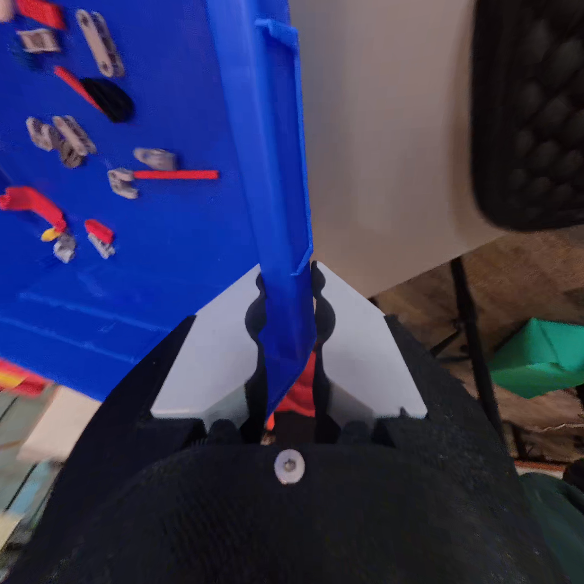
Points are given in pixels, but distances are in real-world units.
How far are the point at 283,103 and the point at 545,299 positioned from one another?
1.716 metres

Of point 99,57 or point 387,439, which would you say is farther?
point 99,57

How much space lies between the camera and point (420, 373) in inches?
2.93

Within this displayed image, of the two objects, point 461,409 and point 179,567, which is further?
point 461,409

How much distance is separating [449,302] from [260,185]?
1664 mm

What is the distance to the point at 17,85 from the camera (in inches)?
6.76

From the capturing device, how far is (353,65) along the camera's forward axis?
0.461 feet

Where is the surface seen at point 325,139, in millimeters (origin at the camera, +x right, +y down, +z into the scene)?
(23, -104, 175)

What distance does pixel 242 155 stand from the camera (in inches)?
3.59

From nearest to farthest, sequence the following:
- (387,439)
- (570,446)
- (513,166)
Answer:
(387,439)
(513,166)
(570,446)

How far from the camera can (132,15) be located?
12.9 cm

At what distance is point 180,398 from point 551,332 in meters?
1.864

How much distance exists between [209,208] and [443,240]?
19.5 cm

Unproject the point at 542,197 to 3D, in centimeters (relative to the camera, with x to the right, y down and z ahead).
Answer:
(15.5, -5.9, 16.1)

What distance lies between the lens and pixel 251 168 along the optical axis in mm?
93

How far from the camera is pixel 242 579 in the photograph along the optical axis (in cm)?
3.8

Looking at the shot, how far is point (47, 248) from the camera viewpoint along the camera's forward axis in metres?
0.267
